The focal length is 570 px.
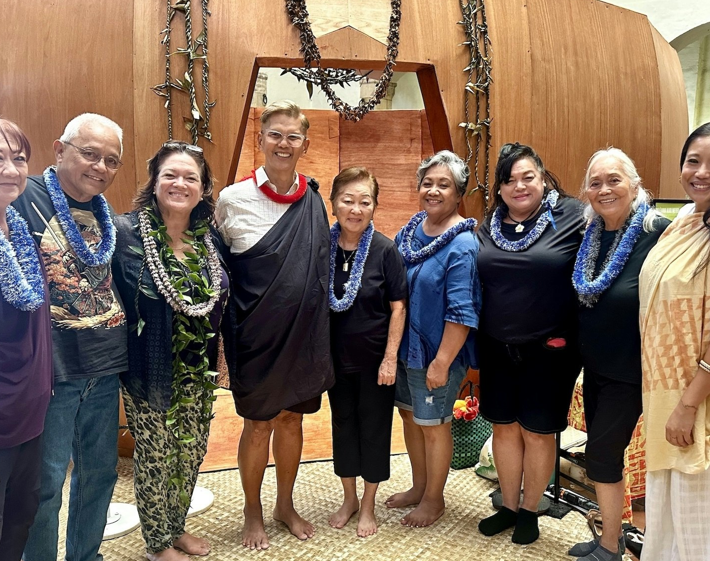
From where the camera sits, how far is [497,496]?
2.50 metres

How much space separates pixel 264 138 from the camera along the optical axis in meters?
2.06

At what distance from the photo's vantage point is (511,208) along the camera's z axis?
2189 millimetres

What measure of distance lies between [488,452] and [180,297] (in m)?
1.72

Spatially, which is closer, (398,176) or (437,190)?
(437,190)

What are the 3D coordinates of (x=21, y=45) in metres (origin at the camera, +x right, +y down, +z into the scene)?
(-1.59, -1.12, 2.72)

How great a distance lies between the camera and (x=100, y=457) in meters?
1.81

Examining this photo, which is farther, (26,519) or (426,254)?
(426,254)

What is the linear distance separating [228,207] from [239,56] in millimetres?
1134

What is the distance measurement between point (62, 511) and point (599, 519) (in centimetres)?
227

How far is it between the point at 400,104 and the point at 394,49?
5.72 meters

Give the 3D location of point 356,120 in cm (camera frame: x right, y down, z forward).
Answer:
(1, -87, 308)

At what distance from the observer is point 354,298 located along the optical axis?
2.13m

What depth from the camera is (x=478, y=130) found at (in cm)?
311

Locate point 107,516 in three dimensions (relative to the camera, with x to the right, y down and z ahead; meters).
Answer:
(-0.96, 0.92, 2.21)

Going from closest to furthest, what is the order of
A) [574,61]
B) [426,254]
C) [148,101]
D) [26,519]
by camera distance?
[26,519] < [426,254] < [148,101] < [574,61]

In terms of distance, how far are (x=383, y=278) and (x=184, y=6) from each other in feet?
5.59

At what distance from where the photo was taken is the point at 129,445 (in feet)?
9.84

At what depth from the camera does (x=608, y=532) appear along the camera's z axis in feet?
6.69

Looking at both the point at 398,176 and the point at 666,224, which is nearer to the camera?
the point at 666,224

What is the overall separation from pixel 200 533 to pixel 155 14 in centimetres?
238

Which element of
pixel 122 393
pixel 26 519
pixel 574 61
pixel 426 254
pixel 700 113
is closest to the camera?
pixel 26 519

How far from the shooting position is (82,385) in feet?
5.52
